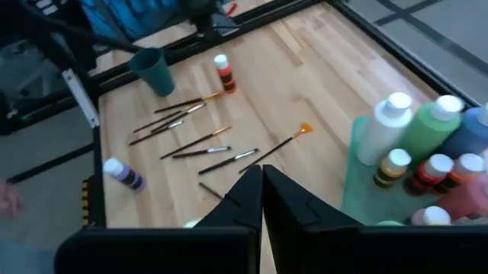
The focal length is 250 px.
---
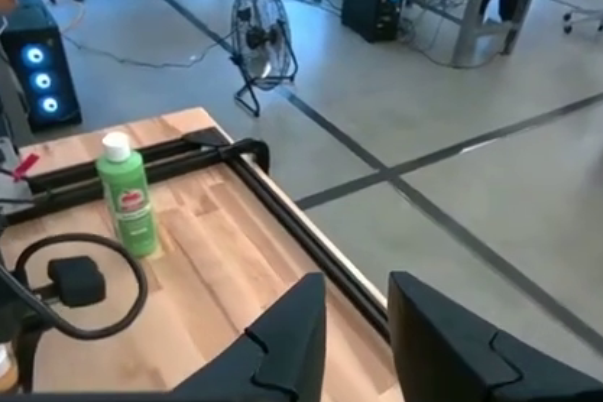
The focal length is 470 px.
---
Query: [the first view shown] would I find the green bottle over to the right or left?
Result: Right
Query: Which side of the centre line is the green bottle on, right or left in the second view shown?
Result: Left
